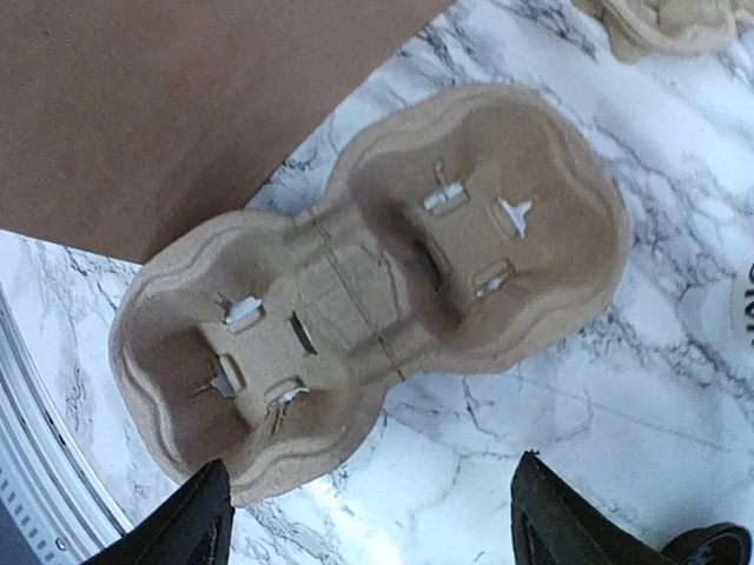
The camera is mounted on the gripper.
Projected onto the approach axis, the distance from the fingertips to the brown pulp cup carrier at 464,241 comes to 11.0 cm.
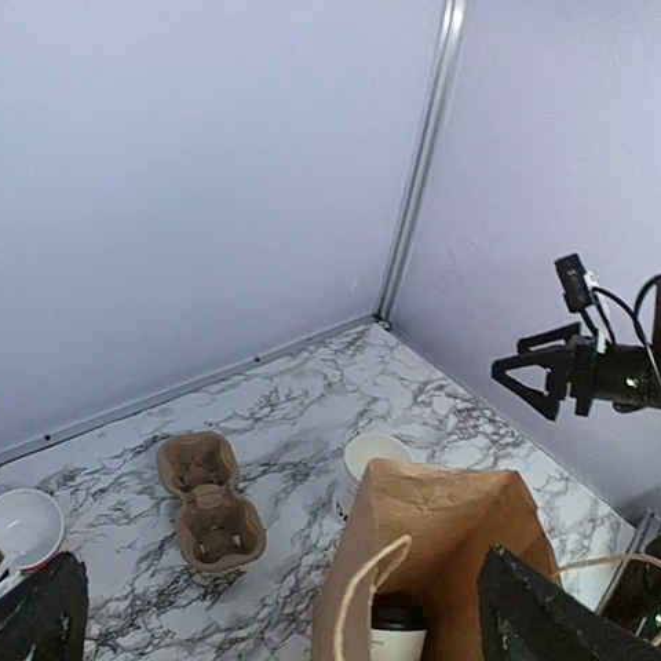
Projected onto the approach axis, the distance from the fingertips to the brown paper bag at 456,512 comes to 19.5 cm.
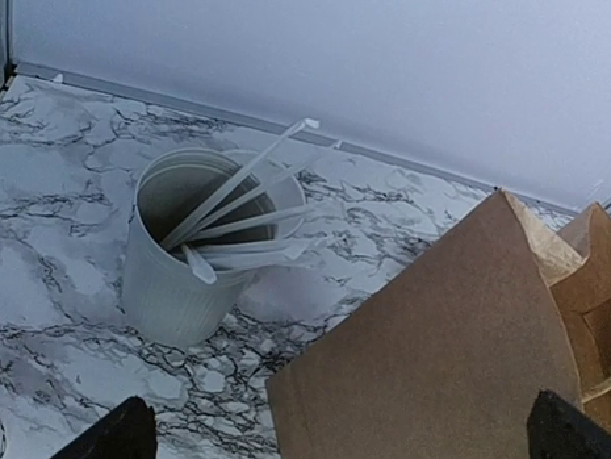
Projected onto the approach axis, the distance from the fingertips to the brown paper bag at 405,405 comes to 8.6 cm.
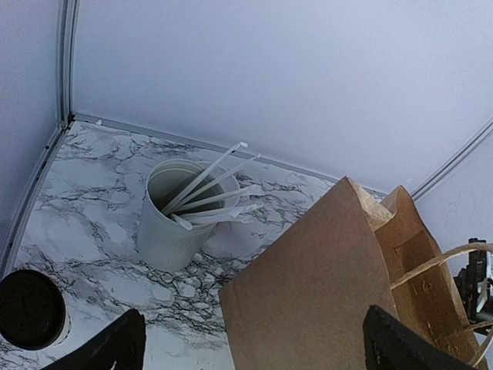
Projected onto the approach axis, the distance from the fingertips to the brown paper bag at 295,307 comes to 10.3 cm.
